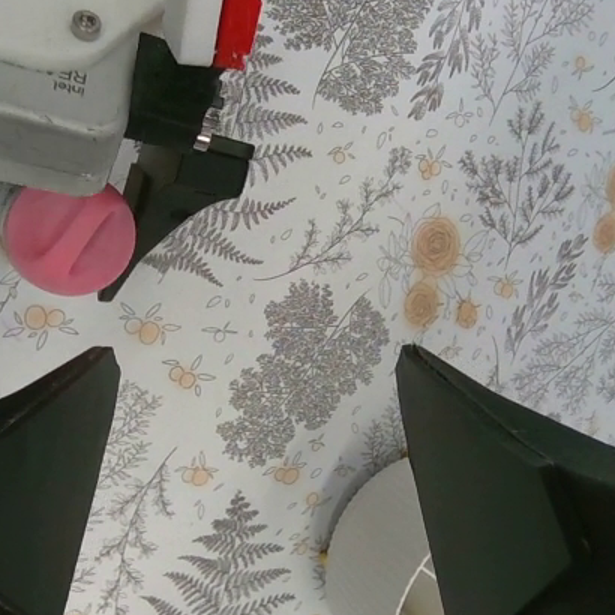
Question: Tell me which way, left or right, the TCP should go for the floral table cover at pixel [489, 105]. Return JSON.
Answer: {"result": "right"}

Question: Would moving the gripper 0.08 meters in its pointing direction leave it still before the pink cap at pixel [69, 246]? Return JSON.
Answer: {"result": false}

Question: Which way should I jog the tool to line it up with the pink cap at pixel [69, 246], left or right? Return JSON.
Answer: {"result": "left"}

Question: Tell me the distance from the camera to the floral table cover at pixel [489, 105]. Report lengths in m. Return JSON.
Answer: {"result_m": 0.40}

